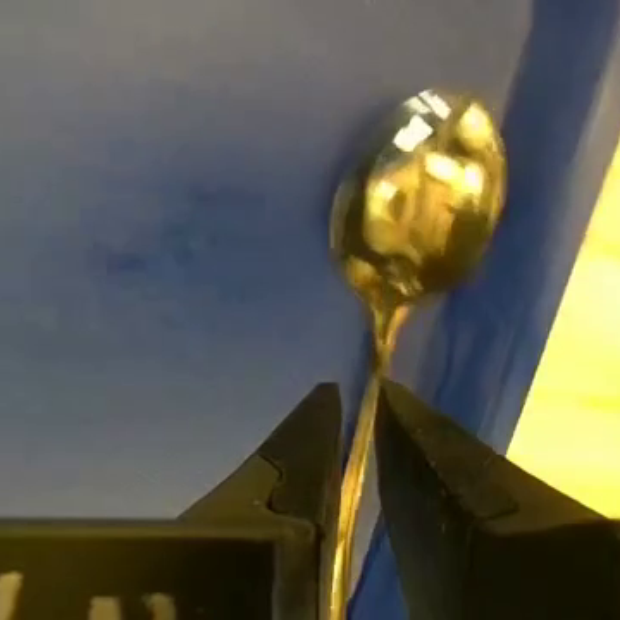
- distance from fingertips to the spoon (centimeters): 4.6
